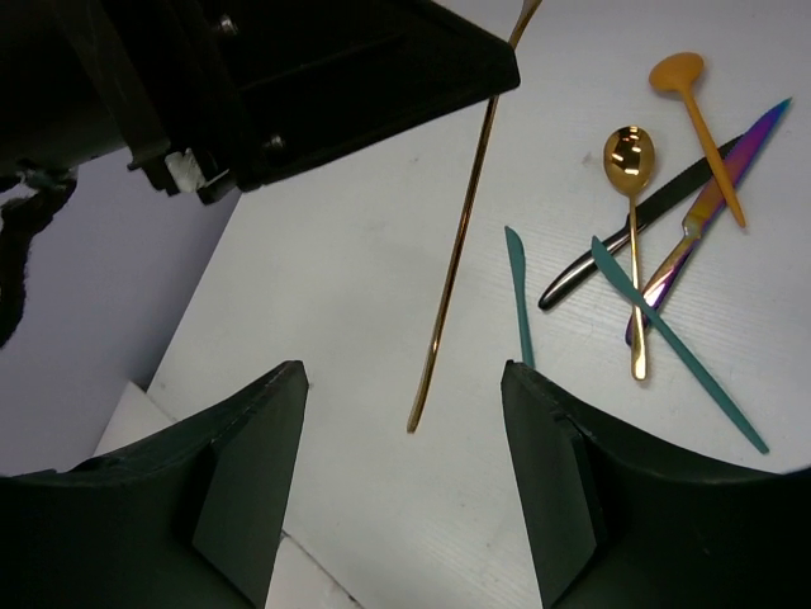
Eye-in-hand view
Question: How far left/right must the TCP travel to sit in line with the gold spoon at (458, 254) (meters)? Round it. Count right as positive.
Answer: 0.05

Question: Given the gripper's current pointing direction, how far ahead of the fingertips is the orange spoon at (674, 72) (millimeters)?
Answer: 334

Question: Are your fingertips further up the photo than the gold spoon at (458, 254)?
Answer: no

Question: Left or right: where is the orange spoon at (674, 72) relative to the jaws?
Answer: right

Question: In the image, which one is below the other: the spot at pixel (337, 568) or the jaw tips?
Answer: the spot at pixel (337, 568)

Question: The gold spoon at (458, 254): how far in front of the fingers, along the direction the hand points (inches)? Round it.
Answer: 11

